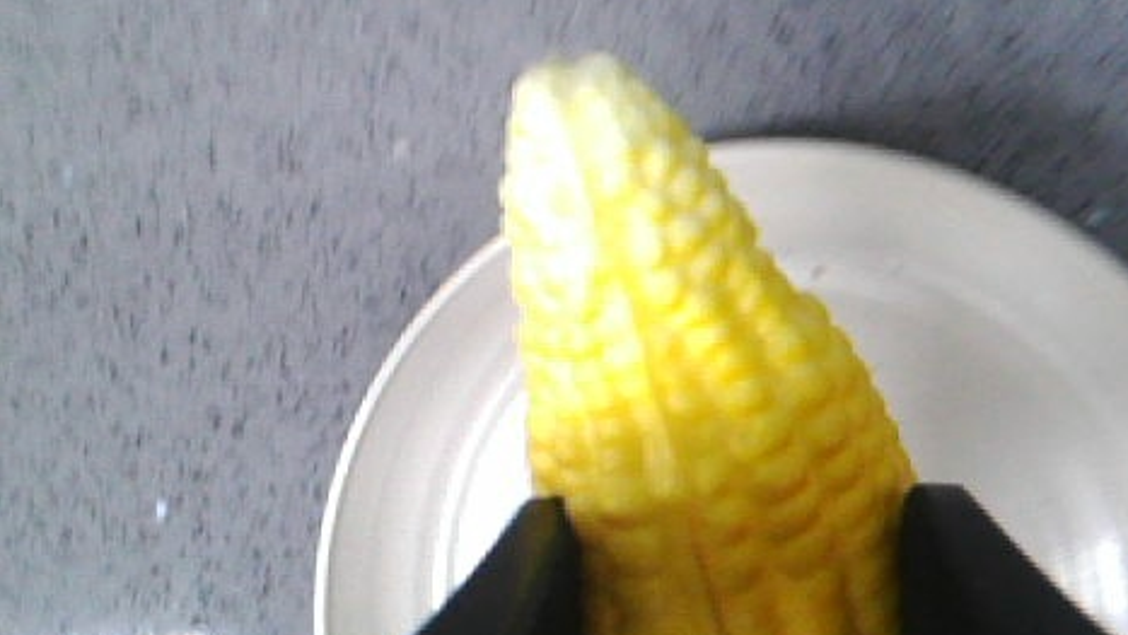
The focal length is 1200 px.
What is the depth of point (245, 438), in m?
0.291
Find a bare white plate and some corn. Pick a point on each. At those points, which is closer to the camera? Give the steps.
Bare white plate: pixel (1044, 385), depth ≈ 23.7 cm
Corn: pixel (711, 430), depth ≈ 11.3 cm
Compare the depths: 11.3 < 23.7
Closer: corn
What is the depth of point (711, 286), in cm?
11.4
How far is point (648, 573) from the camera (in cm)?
11.5
